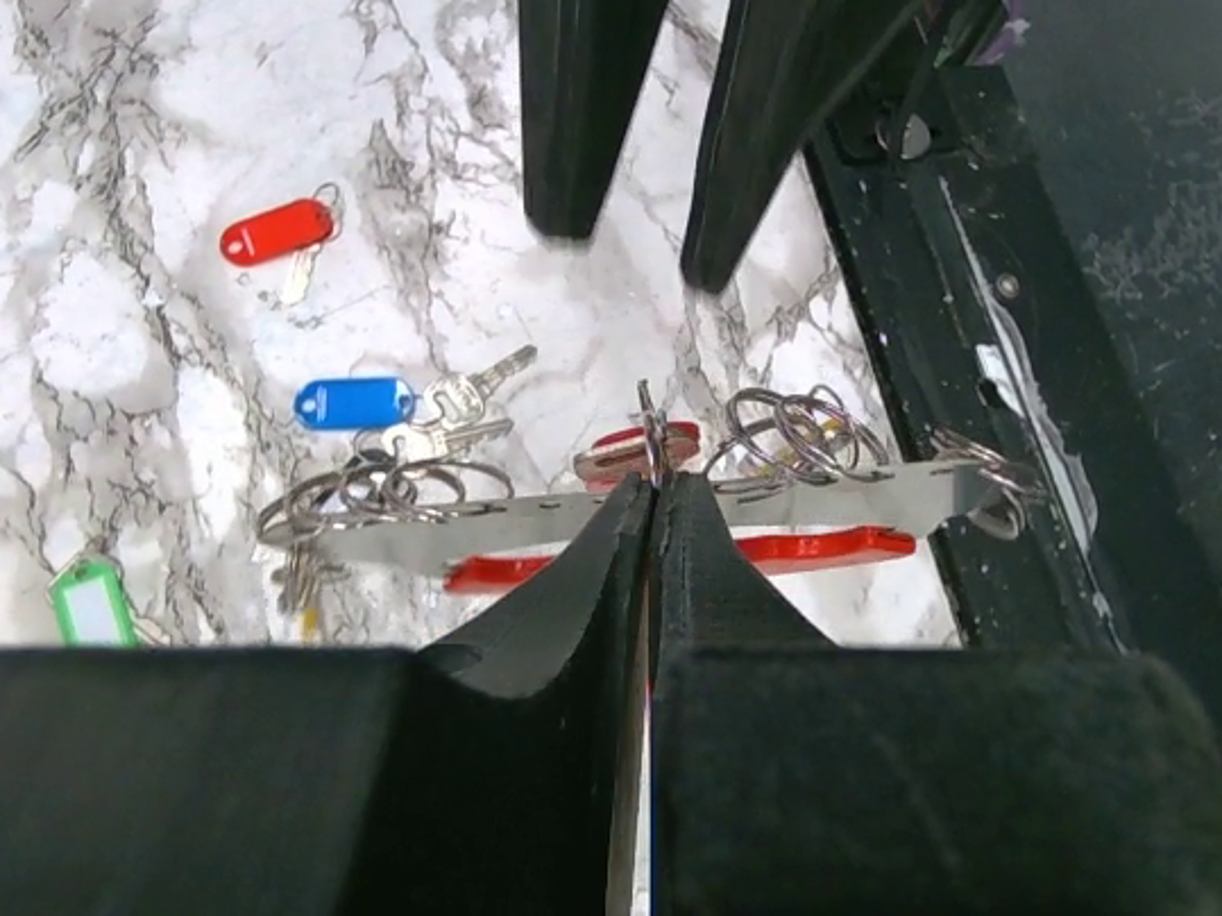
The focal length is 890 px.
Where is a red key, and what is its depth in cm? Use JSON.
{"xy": [295, 225], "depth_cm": 39.6}
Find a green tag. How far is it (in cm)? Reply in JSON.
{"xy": [89, 599], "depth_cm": 33.0}
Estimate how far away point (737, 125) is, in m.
0.114
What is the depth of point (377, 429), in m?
0.374
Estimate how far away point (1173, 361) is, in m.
0.454
